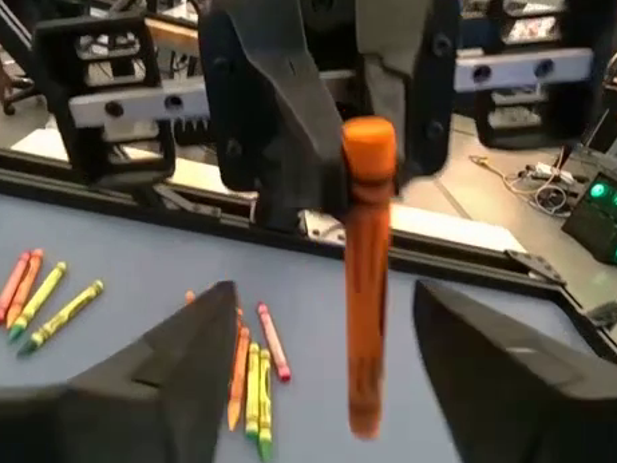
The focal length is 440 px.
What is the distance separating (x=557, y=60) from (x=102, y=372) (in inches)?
6.29

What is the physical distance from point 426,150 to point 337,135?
0.196ft

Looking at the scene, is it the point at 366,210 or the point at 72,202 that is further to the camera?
the point at 72,202

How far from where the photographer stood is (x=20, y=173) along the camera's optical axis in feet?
1.48

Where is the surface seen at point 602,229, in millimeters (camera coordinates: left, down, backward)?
(-1966, -13, -3022)

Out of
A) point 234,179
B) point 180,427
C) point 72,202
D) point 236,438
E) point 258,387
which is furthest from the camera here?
point 72,202

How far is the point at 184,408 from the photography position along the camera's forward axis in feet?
0.22

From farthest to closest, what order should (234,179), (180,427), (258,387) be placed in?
(258,387) → (234,179) → (180,427)

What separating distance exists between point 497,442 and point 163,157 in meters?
0.14

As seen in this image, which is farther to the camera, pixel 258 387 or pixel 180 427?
pixel 258 387

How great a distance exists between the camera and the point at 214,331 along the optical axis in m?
0.08

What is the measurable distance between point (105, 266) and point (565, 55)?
0.37 metres

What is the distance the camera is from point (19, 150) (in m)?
0.51

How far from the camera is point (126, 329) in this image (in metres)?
0.33

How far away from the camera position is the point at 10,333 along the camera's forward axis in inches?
11.59

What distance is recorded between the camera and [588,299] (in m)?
2.49

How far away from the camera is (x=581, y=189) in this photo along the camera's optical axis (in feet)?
11.75

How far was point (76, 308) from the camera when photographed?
32.9cm

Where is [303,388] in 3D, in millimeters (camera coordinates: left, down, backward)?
(5, 121, -334)

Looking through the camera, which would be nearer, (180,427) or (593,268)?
(180,427)

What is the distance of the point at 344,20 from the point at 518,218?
11.385ft

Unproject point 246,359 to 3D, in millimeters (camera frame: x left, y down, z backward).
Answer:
(49, 101, -340)

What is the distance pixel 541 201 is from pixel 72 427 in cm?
408.3
